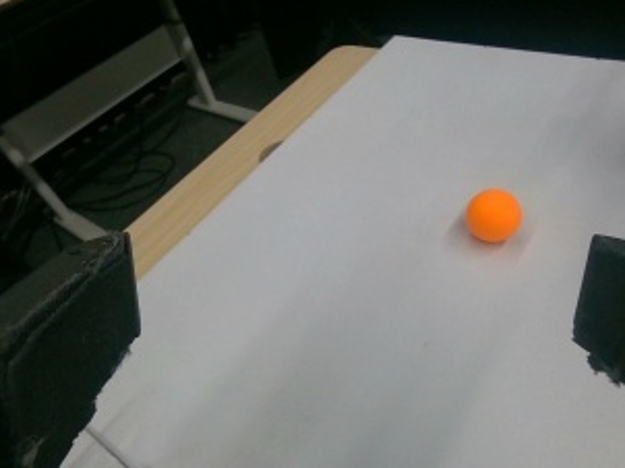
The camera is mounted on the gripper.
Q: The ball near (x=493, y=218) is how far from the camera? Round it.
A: 33 cm
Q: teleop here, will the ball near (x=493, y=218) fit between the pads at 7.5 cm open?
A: yes
